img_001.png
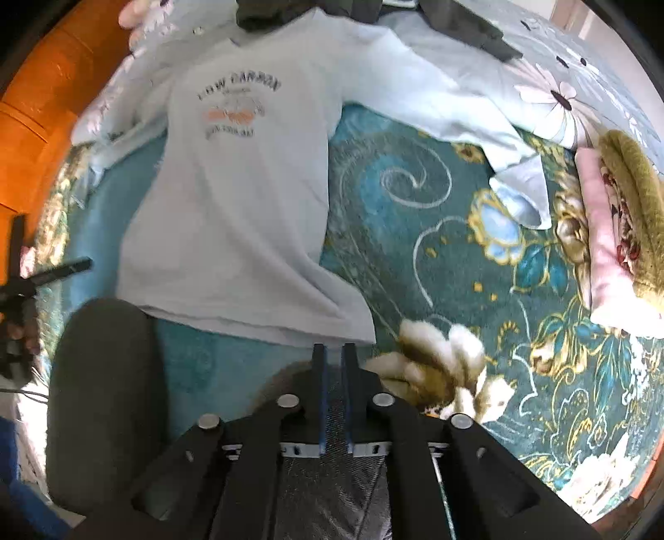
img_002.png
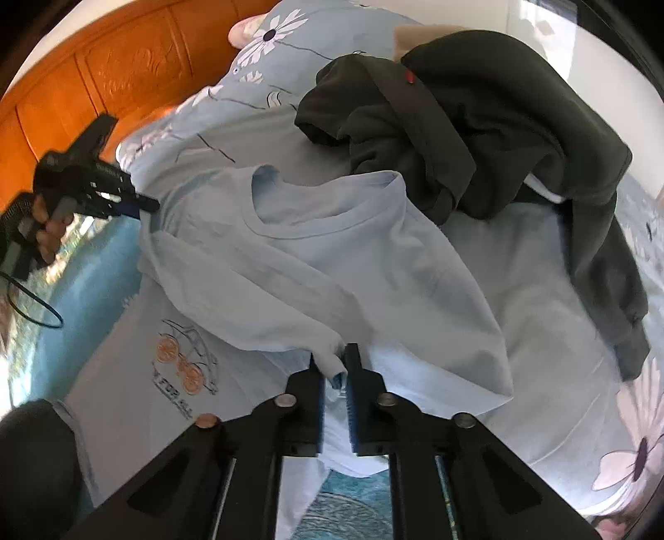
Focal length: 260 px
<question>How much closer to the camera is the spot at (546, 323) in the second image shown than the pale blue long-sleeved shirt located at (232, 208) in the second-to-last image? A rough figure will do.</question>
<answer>10 cm</answer>
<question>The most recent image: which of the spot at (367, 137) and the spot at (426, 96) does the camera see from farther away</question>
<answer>the spot at (367, 137)</answer>
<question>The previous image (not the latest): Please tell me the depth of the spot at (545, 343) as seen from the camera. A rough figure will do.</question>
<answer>approximately 19 cm</answer>
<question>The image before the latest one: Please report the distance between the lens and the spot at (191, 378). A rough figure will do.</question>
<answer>approximately 25 cm</answer>
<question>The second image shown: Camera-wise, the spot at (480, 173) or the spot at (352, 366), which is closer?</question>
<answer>the spot at (352, 366)</answer>
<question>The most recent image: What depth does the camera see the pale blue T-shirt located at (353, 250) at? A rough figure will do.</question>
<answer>approximately 18 cm</answer>
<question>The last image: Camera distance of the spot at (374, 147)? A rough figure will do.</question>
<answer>approximately 20 cm</answer>
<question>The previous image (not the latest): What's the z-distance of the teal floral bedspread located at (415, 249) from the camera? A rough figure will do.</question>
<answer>approximately 24 cm</answer>
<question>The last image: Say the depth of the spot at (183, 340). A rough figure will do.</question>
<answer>approximately 20 cm</answer>
